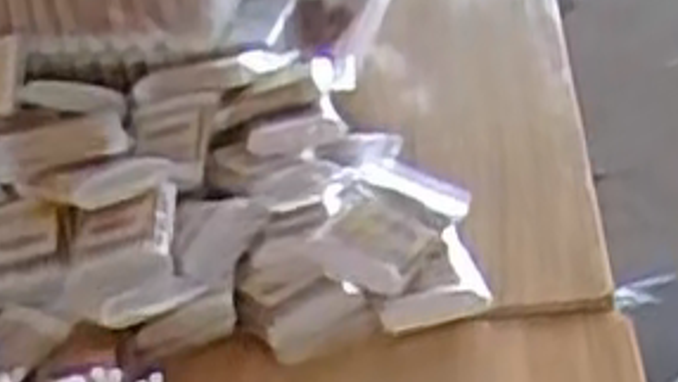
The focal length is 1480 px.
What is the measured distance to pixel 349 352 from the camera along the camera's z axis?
79.7 cm

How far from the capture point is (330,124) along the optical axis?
0.888 m

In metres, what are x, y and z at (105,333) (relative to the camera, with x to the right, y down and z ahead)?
(-0.122, 0.074, 0.778)

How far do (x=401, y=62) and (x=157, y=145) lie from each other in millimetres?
250

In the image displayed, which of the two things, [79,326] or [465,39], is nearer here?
[79,326]

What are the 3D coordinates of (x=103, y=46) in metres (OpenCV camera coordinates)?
(-0.150, -0.092, 0.949)

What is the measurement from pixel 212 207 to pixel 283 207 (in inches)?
1.58

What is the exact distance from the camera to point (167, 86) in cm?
91.5

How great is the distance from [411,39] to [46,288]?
37.8 centimetres

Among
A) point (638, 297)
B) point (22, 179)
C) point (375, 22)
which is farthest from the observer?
point (638, 297)

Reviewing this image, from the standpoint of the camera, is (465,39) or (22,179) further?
(465,39)

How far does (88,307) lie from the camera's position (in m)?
0.781

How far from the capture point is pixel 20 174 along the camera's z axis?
2.816ft

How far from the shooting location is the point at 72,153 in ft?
2.825

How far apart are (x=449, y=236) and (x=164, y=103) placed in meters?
0.202

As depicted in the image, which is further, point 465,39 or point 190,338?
point 465,39

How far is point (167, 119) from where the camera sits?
900 mm

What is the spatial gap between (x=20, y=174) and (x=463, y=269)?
10.30 inches

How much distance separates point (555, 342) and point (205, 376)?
18.3 centimetres

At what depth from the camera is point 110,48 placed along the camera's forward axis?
0.949m

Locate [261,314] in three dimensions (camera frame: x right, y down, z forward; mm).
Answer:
(-42, 67, 802)

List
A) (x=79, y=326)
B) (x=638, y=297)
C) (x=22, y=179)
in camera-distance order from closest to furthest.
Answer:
(x=79, y=326), (x=22, y=179), (x=638, y=297)

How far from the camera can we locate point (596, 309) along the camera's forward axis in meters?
0.783
